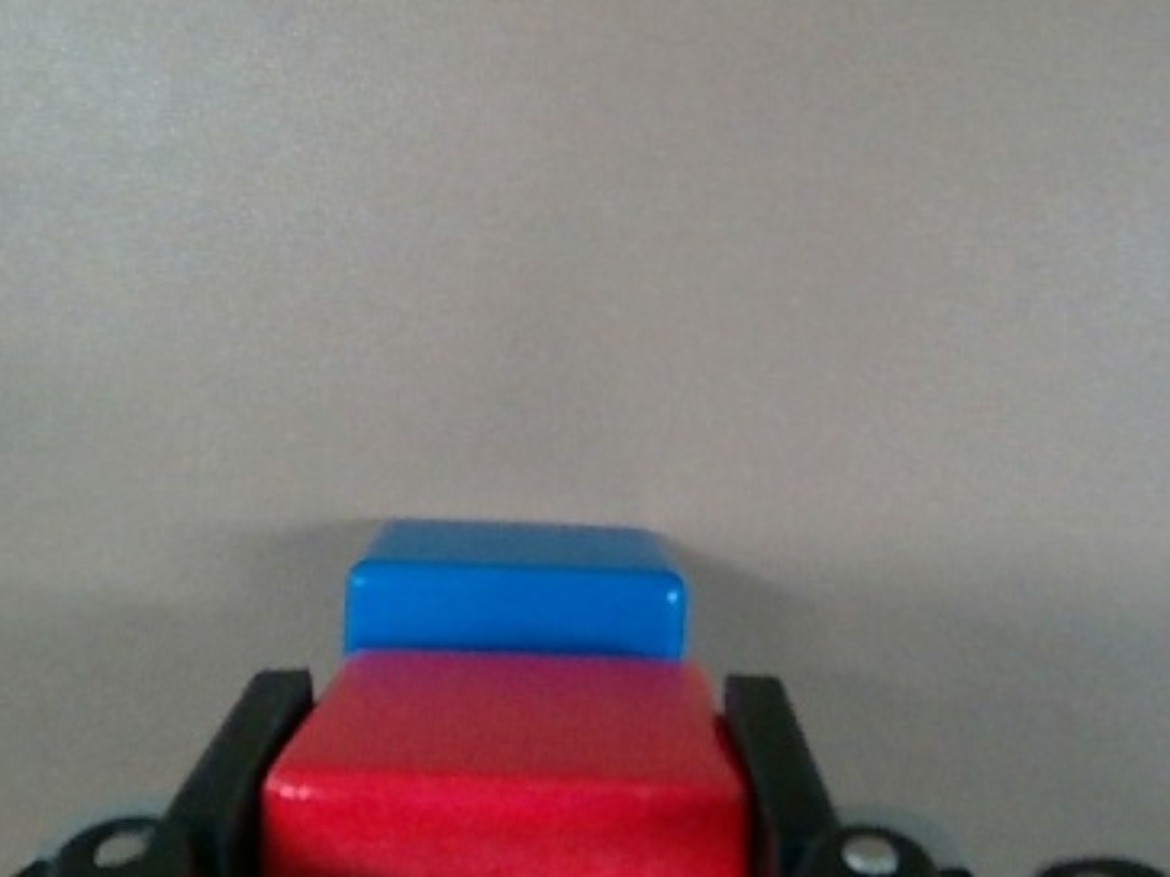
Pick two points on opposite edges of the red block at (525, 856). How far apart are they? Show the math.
Physical size ≈ 5.0 cm
Opposite edges: (265, 856), (746, 856)
Size in pixels = 746 - 265 = 481 px
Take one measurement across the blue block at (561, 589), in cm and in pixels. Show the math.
Physical size ≈ 5.0 cm
Opposite edges: (349, 585), (685, 592)
Size in pixels = √((685 - 349)² + (592 - 585)²) = 336 px
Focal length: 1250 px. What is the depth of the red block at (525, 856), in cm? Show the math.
Distance from the camera = focal length · physical size / size in pixels = 1250 · 5.0 / 481 = 13.0 cm
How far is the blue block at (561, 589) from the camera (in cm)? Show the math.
Distance from the camera = focal length · physical size / size in pixels = 1250 · 5.0 / 336 = 18.6 cm
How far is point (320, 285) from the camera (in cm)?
23.0
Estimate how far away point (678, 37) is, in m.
0.236
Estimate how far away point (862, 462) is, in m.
0.235
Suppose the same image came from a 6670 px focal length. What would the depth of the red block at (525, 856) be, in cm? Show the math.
Distance from the camera = focal length · physical size / size in pixels = 6670 · 5.0 / 481 = 69.3 cm
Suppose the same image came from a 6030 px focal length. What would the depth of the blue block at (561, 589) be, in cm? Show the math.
Distance from the camera = focal length · physical size / size in pixels = 6030 · 5.0 / 336 = 89.7 cm
